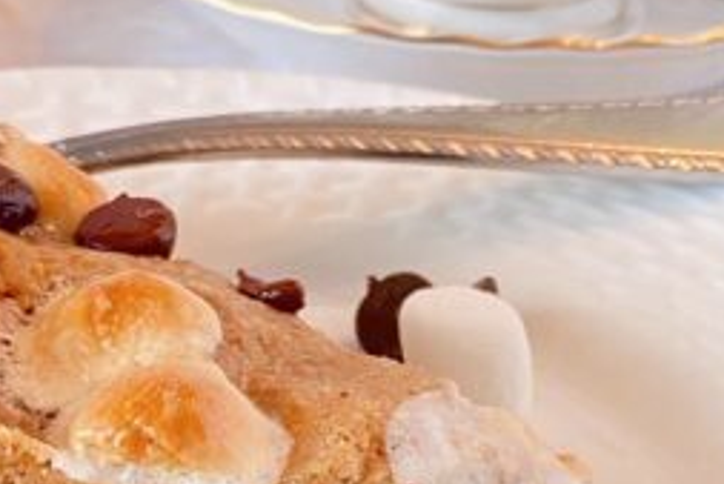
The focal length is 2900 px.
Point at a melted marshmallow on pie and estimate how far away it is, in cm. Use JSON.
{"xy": [173, 436], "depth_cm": 22.3}
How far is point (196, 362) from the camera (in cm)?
23.0
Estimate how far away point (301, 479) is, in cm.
22.5
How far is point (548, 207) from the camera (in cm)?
27.7
